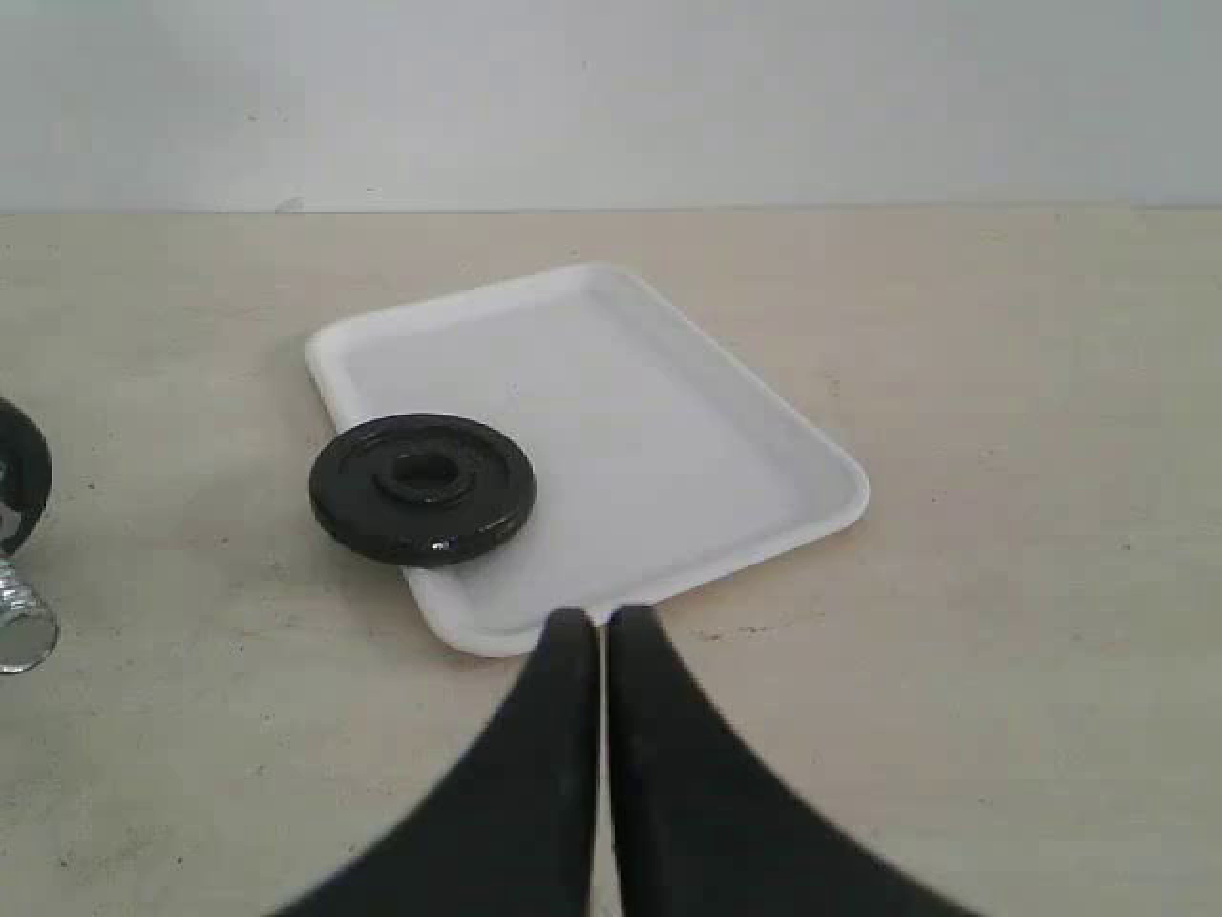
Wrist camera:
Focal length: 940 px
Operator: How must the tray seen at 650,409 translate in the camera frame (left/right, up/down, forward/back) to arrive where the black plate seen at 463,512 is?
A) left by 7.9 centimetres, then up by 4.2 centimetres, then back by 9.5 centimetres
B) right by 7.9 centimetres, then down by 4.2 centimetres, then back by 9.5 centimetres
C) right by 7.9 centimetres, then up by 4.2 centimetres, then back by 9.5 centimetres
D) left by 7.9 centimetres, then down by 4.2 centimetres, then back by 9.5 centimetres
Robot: D) left by 7.9 centimetres, then down by 4.2 centimetres, then back by 9.5 centimetres
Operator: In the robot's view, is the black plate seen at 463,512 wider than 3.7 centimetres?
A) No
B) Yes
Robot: B) Yes
